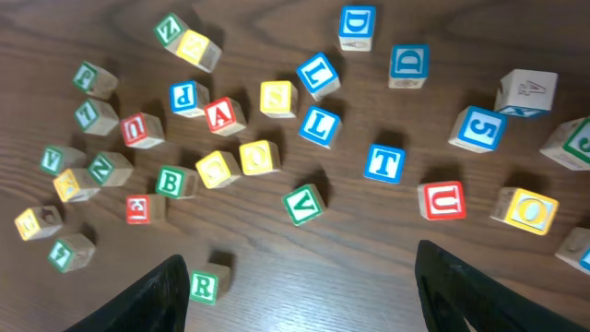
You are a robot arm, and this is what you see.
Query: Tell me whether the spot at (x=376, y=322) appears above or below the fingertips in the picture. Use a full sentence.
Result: In the picture, the spot at (x=376, y=322) is below the fingertips.
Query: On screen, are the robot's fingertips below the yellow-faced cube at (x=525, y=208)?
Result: Yes.
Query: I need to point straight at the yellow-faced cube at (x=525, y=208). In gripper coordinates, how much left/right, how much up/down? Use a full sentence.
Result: The alignment correction needed for the yellow-faced cube at (x=525, y=208) in the gripper frame is 18 cm right and 6 cm down.
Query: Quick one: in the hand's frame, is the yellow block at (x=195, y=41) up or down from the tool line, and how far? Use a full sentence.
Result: The up/down move of the end effector in its own frame that lines it up with the yellow block at (x=195, y=41) is 6 cm up.
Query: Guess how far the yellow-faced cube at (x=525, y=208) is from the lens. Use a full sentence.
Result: The estimated depth of the yellow-faced cube at (x=525, y=208) from the camera is 23 cm.
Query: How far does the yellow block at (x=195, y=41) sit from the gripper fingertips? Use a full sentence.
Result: From the fingertips, the distance to the yellow block at (x=195, y=41) comes to 29 cm.
